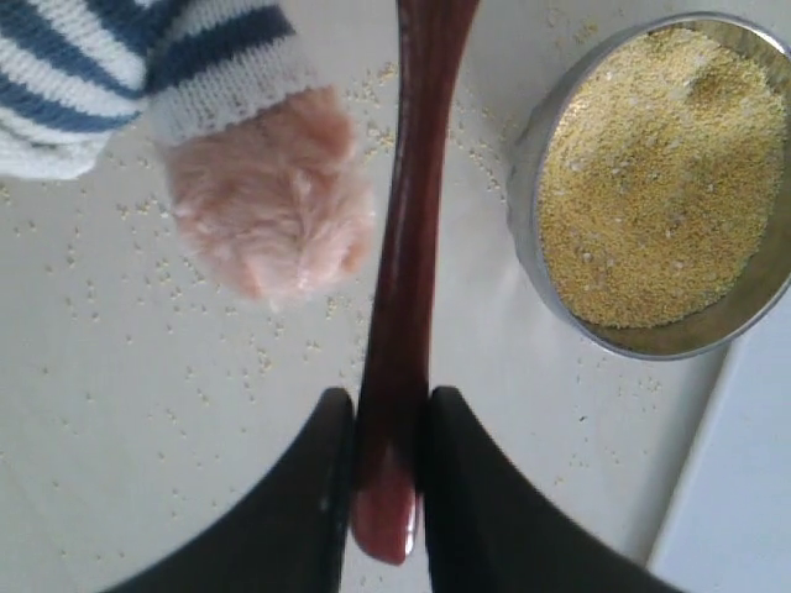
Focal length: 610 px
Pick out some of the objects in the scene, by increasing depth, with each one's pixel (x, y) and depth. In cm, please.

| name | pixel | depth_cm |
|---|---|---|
| pink fluffy pom-pom | [276, 204] | 13.3 |
| metal bowl | [766, 274] | 27.1 |
| yellow grain | [660, 178] | 27.2 |

